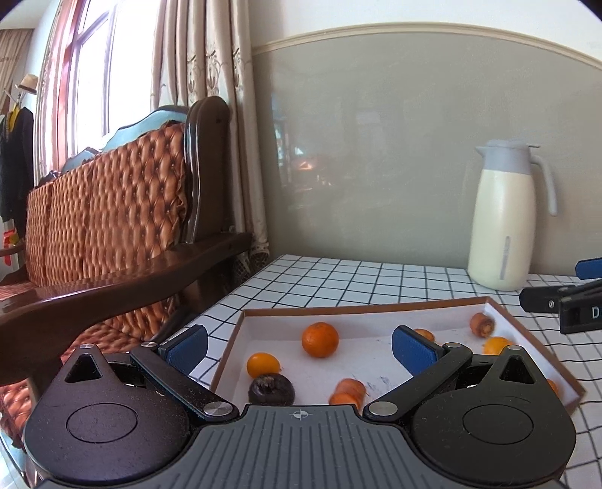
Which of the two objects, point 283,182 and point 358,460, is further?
point 283,182

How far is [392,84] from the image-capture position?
519 mm

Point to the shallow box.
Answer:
(534,340)

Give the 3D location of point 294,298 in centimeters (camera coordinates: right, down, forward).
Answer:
(-1.2, 6.5, 47.7)

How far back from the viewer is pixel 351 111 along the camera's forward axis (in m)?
0.57

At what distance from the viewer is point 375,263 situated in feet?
2.01

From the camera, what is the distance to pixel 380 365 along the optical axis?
0.29 meters

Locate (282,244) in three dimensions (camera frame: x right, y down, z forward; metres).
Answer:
(-0.049, -0.042, 0.743)

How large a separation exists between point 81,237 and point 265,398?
2.999ft

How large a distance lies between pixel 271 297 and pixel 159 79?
71.7 cm

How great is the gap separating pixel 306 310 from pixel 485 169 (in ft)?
1.35

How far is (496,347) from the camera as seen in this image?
0.26m

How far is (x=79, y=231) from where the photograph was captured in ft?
2.50

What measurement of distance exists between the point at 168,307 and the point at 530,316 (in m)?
0.70

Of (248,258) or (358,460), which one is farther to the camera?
(248,258)

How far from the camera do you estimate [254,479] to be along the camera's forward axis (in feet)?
0.13

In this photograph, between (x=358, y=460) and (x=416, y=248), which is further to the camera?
(x=416, y=248)

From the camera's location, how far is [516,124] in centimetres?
43.3
